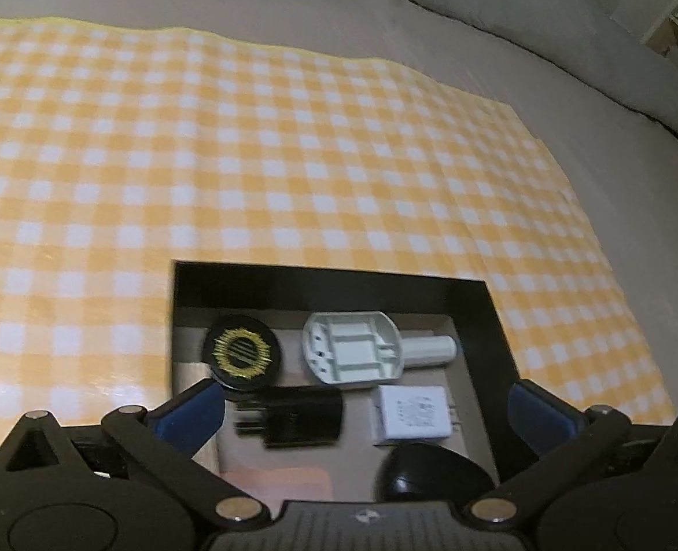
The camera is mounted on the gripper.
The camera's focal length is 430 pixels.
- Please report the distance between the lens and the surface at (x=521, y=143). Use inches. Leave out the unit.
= 22.4
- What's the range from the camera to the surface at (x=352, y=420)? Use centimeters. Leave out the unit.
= 26.0
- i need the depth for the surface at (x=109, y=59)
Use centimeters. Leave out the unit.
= 36.0
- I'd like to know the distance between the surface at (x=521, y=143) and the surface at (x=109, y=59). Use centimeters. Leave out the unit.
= 54.6
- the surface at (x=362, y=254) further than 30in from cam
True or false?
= false
